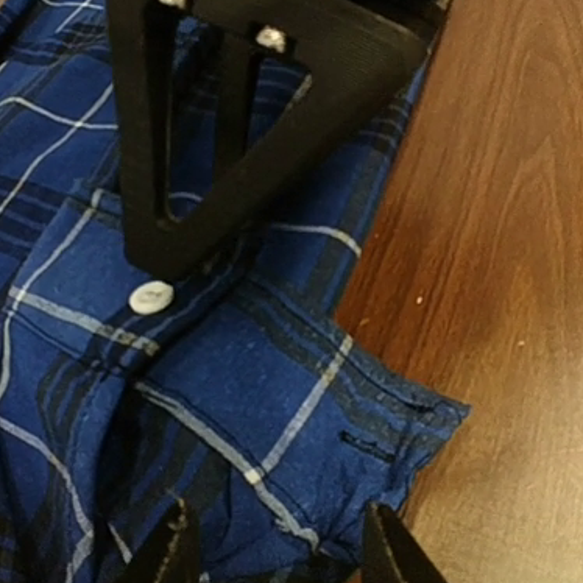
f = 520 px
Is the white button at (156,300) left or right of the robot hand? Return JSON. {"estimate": "left"}
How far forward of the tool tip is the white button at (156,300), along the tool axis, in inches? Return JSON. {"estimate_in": 2.5}
